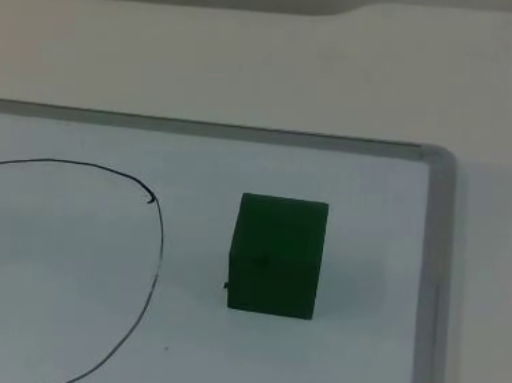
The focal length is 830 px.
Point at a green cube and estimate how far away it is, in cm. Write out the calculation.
Pixel: (275, 255)
Opposite edges: (267, 314), (283, 198)
Size in the image = sqrt((283 - 267)^2 + (314 - 198)^2) = 117 px
True size: about 6.7 cm
Distance from the camera = focal length * true size / size in the image = 830 * 6.7 / 117 = 47.5 cm
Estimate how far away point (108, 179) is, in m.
0.57
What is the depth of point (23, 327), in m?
0.48
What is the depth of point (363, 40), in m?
0.66
